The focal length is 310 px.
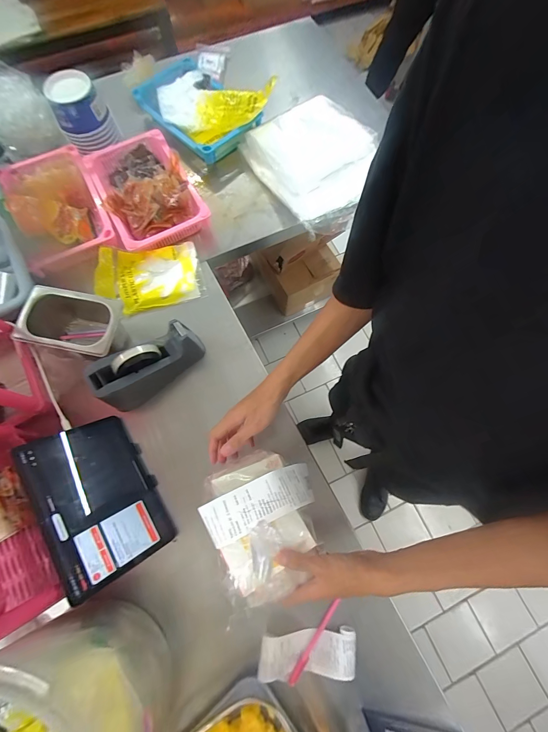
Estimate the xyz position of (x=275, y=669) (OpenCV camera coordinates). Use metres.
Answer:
(0.003, 0.460, 0.473)

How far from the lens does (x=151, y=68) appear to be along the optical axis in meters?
0.828

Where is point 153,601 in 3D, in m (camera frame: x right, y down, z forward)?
(-0.219, 0.430, 0.570)

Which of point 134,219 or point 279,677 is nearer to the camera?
point 279,677

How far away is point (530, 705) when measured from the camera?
1.077 meters

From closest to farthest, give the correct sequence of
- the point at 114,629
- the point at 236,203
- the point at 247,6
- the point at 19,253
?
the point at 114,629 → the point at 19,253 → the point at 236,203 → the point at 247,6

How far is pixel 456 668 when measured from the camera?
111.0cm

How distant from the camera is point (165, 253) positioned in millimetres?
686

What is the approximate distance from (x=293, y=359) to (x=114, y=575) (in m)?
0.421

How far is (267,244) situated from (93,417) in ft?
1.761

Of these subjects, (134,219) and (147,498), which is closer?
(147,498)

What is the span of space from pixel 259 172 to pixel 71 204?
0.445 metres

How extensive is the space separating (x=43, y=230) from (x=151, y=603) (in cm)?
74.3

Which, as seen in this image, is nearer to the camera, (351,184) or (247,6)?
(351,184)

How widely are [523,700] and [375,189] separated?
5.665ft

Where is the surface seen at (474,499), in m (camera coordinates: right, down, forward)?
(0.254, 0.169, 0.396)

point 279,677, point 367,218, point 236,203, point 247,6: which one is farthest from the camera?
point 247,6

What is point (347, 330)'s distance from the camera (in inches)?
18.22

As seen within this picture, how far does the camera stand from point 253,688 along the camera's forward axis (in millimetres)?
474

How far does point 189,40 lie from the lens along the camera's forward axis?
1.910 metres

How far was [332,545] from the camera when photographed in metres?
0.632

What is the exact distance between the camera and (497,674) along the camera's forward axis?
3.601 feet

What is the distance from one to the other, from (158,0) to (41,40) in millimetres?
580
